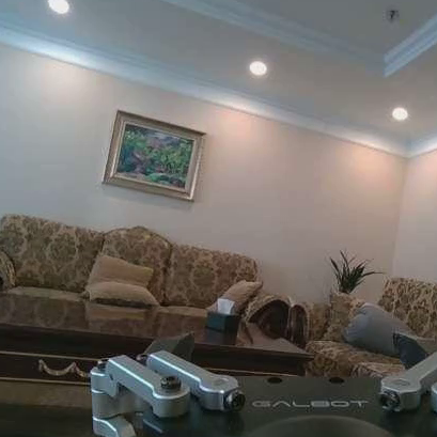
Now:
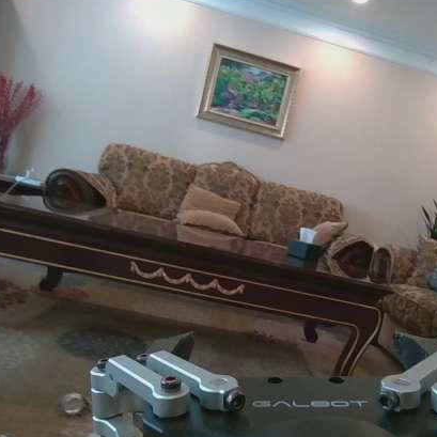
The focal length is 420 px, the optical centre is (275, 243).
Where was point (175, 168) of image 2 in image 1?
[81, 237]
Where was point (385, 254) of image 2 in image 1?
[300, 311]
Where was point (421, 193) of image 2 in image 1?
[327, 244]
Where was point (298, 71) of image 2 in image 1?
[204, 135]
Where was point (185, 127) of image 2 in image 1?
[90, 194]
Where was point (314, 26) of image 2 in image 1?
[217, 93]
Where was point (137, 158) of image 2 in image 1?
[37, 229]
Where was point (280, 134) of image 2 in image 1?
[189, 196]
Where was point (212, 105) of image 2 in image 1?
[117, 170]
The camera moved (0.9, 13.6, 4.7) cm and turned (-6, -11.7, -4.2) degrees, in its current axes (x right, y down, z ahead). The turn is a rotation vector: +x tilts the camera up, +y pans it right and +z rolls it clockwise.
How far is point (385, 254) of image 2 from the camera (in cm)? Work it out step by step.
Match in image 1: (300, 311)
Lens distortion: small
With the camera's turn undone = (300, 311) rotated by (6, 11.7, 4.2) degrees = (384, 273)
Disparity in y = 273 - 254 = 19 px
Pixels from centre = 273 - 243 = 30 px
Depth = (focal length * move down - pixels from centre * move ahead) / disparity = (420 * 13.6 - 30 * 4.7) / 19 = (5712 - 141) / 19 = 5571 / 19 = 293.2 cm
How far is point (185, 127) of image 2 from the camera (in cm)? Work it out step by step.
Match in image 1: (90, 194)
Lens distortion: small
With the camera's turn undone = (90, 194) rotated by (6, 11.7, 4.2) degrees = (188, 143)
Disparity in y = 143 - 127 = 16 px
Pixels from centre = 143 - 243 = -100 px
Depth = (focal length * move down - pixels from centre * move ahead) / disparity = (420 * 13.6 - (-100) * 4.7) / 16 = (5712 - (-470)) / 16 = 6182 / 16 = 386.4 cm
